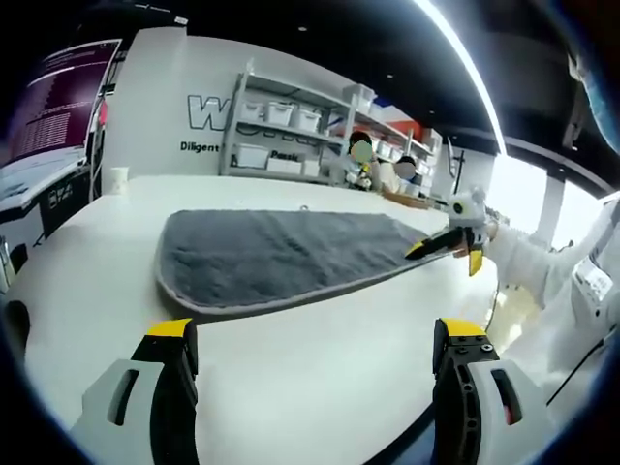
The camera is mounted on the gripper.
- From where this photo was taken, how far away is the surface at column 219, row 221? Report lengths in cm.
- About 37.2 cm.
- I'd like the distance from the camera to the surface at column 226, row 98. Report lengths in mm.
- About 2075 mm.
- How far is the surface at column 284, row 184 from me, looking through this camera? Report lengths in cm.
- About 107.5 cm.
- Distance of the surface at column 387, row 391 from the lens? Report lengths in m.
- About 0.115 m.
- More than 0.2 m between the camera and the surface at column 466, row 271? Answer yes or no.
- Yes.
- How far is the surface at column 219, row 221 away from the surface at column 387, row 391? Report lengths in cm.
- About 38.1 cm.
